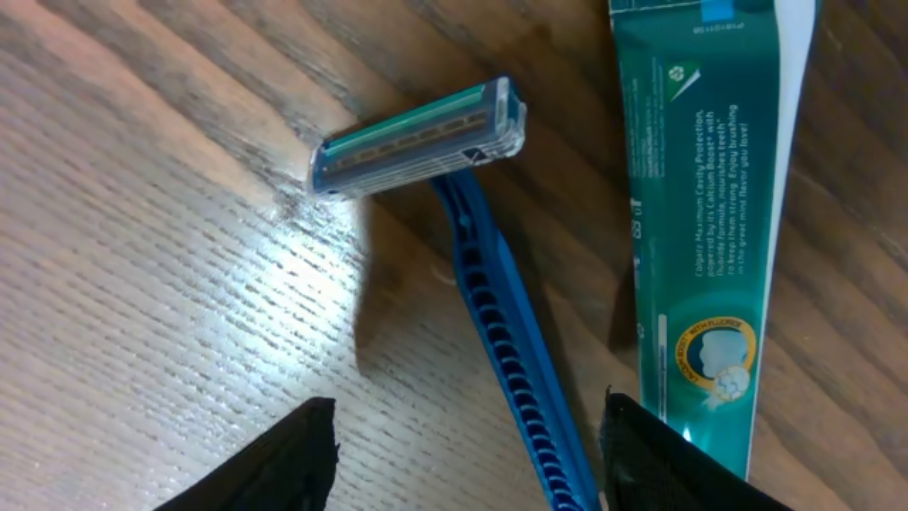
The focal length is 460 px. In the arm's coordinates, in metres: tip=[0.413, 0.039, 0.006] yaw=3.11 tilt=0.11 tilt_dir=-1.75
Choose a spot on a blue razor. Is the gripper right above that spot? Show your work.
Blue razor: pixel (488, 290)
Where the gripper would land: (453, 375)
Error right in the picture ≈ 0.007 m
Error up in the picture ≈ 0.026 m
Picture right, in the arm's axes = (cos(yaw), sin(yaw)) = (cos(3.11), sin(3.11)) = (-1.000, 0.032)
Picture up, in the arm's axes = (-sin(yaw), cos(yaw)) = (-0.032, -1.000)
Move = error right × picture right + error up × picture up = 0.007 × (-1.000, 0.032) + 0.026 × (-0.032, -1.000) = (-0.008, -0.026) m
Goal = tip + move = (0.413, 0.039) + (-0.008, -0.026) = (0.405, 0.013) m
Distance to move = √((-0.008)² + (-0.026)²) = 0.027 m
Lined up (within 0.02 m)? 0.027 ≥ 0.02, so no
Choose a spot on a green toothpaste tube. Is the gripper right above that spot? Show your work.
Green toothpaste tube: pixel (704, 213)
Where the gripper would land: (453, 375)
Error right in the picture ≈ 0.045 m
Error up in the picture ≈ 0.043 m
Picture right, in the arm's axes = (cos(yaw), sin(yaw)) = (cos(3.11), sin(3.11)) = (-1.000, 0.032)
Picture up, in the arm's axes = (-sin(yaw), cos(yaw)) = (-0.032, -1.000)
Move = error right × picture right + error up × picture up = 0.045 × (-1.000, 0.032) + 0.043 × (-0.032, -1.000) = (-0.046, -0.042) m
Goal = tip + move = (0.413, 0.039) + (-0.046, -0.042) = (0.367, -0.003) m
Distance to move = √((-0.046)² + (-0.042)²) = 0.062 m
Lined up (within 0.02 m)? 0.062 ≥ 0.02, so no
